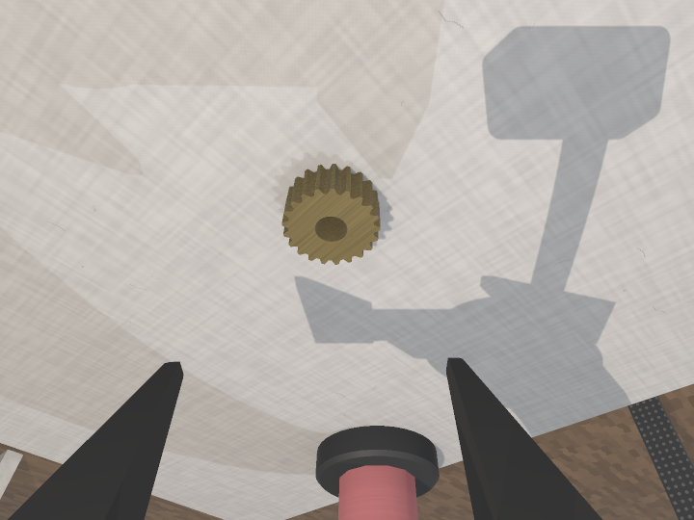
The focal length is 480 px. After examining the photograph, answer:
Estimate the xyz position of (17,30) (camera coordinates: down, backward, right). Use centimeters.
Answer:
(-7.5, -15.6, -10.7)

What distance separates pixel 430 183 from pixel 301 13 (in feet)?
0.261

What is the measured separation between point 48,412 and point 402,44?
0.331 m

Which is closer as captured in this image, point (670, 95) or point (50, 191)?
point (670, 95)

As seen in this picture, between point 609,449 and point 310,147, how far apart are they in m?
2.534

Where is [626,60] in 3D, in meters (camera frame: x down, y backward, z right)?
(-0.066, -0.158, 0.092)

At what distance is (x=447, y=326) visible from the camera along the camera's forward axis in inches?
10.06

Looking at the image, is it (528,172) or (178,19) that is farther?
(528,172)

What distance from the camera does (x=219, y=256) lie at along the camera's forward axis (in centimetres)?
22.3

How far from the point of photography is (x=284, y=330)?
261mm

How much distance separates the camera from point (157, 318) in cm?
25.5

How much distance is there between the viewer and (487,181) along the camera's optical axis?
0.192 meters

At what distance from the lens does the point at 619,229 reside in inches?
8.17

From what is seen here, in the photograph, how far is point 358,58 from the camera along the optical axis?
0.160 meters

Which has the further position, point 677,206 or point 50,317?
point 50,317

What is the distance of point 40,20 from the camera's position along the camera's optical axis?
0.504ft

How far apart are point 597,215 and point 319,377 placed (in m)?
0.177
